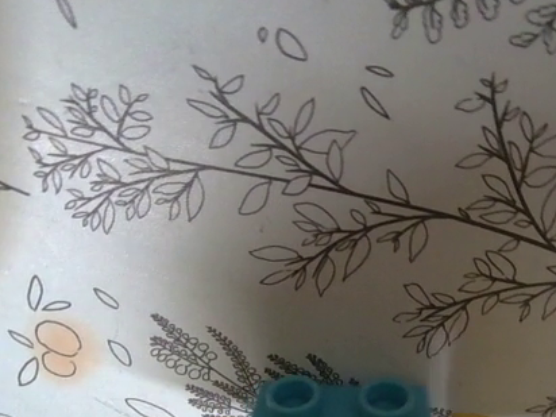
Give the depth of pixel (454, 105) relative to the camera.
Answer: 7.3 centimeters
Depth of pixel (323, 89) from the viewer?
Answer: 7.6 centimeters
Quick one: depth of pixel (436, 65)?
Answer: 7.2 centimeters
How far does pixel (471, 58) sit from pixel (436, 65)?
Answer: 0.5 centimeters
